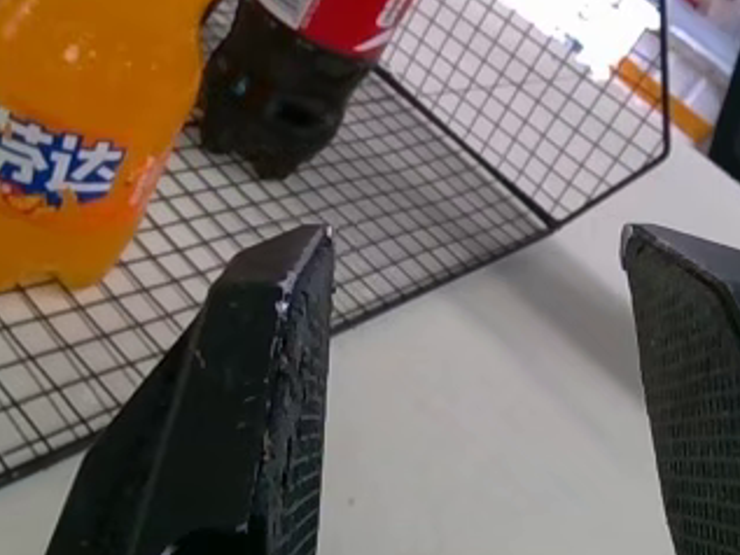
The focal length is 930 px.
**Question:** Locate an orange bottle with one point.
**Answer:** (x=78, y=75)

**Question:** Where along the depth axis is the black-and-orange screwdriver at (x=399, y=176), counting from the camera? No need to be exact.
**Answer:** I can't spot any black-and-orange screwdriver.

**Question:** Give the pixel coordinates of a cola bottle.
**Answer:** (x=327, y=5)

